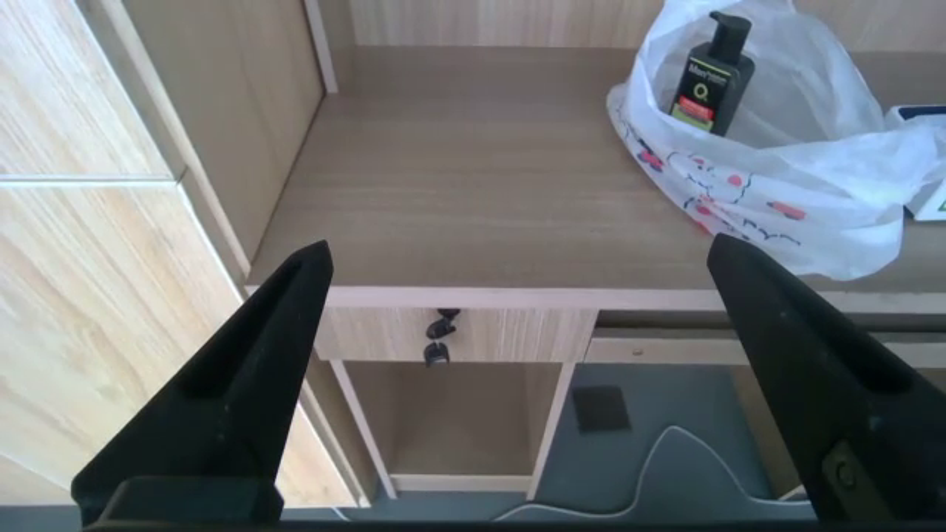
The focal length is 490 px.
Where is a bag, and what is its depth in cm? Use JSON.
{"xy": [784, 149], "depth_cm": 39.2}
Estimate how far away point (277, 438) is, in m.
0.098
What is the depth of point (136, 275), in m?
0.418
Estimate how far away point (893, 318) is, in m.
0.482
